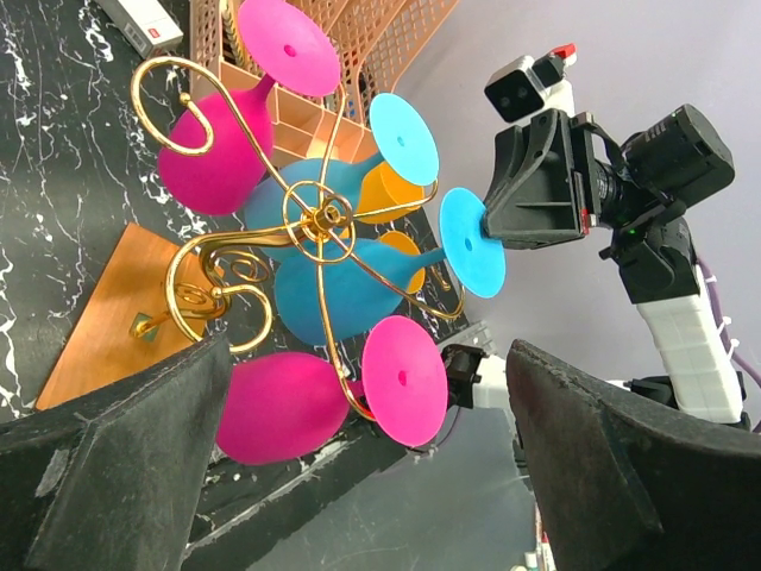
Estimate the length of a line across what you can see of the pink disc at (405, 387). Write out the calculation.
Real span ~ 7.4 cm
Opposite edges: (398, 315), (411, 445)
Apparent span = sqrt((411 - 398)**2 + (445 - 315)**2) = 131 px
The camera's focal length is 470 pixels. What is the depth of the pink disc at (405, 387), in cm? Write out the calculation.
Distance from the camera = focal length * real span / apparent span = 470 * 7.4 / 131 = 26.5 cm
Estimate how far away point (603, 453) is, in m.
0.085
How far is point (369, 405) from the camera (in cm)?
24.4
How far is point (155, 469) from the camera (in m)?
0.098
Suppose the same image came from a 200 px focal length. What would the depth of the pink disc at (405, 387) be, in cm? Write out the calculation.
Distance from the camera = focal length * real span / apparent span = 200 * 7.4 / 131 = 11.3 cm
